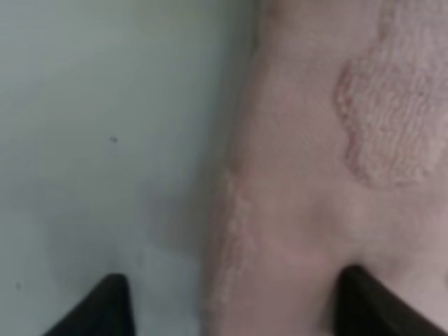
Distance and direction, both horizontal and vertical, from the gripper's aim to the pink towel at x=337, y=174?
A) 0.9 in to the right and 1.3 in down B) 0.9 in to the left and 1.3 in down C) 0.9 in to the right and 1.3 in up D) 0.9 in to the left and 1.3 in up
C)
How far does the pink towel at x=337, y=174 lie from the point of view of this shot?
A) 4.0 in B) 7.2 in
A)
